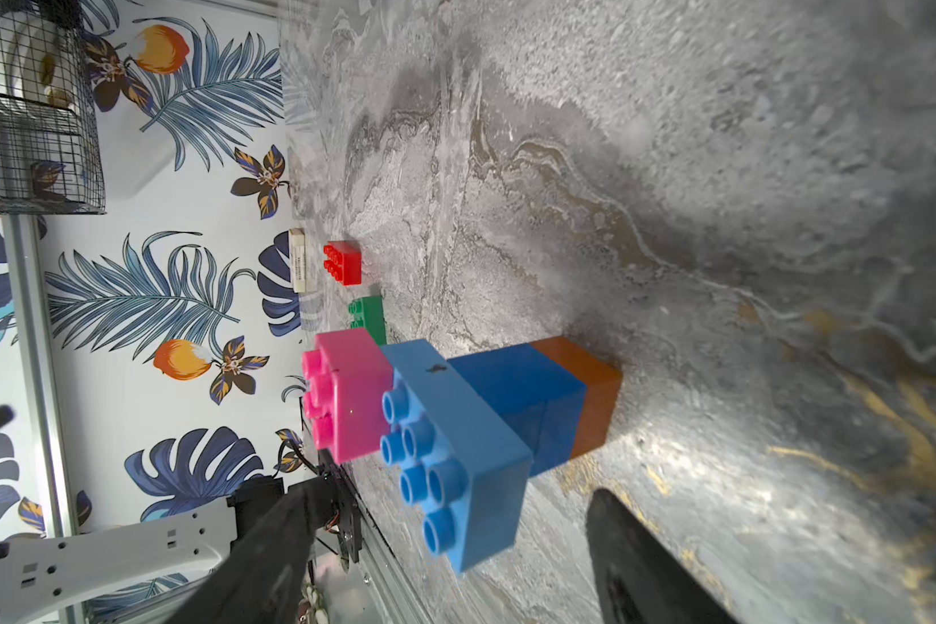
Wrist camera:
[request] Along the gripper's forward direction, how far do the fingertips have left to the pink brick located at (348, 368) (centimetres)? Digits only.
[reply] 4
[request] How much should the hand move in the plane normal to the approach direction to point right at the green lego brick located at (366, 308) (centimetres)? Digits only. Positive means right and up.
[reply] [-8, -7]
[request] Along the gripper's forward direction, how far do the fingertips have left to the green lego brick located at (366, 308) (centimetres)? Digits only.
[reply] 23
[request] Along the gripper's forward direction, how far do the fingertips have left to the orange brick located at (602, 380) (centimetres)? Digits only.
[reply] 5
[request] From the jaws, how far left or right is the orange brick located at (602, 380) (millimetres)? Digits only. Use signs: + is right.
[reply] 53
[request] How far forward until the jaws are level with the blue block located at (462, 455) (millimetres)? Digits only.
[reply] 6
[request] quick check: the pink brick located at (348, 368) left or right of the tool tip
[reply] left
